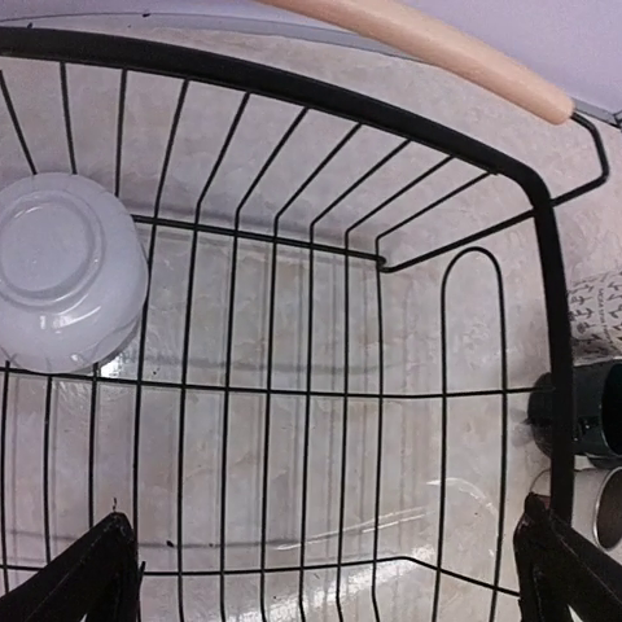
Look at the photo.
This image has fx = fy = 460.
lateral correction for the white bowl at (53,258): left
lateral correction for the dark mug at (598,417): right
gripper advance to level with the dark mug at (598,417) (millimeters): 186
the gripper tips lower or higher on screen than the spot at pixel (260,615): higher
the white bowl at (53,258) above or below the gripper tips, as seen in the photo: above
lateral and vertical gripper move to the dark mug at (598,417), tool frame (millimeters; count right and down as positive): (228, 131)
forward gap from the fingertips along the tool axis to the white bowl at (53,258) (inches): 5
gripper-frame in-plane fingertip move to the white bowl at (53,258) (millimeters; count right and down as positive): (-124, -27)
